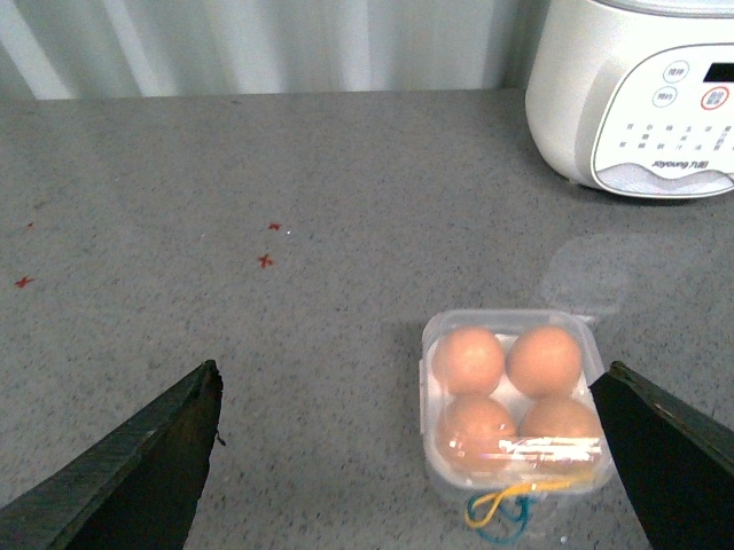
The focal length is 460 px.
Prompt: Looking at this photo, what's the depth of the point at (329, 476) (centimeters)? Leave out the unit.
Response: 26.9

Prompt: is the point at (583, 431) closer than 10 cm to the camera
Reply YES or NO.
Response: NO

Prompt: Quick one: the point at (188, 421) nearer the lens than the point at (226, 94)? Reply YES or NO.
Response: YES

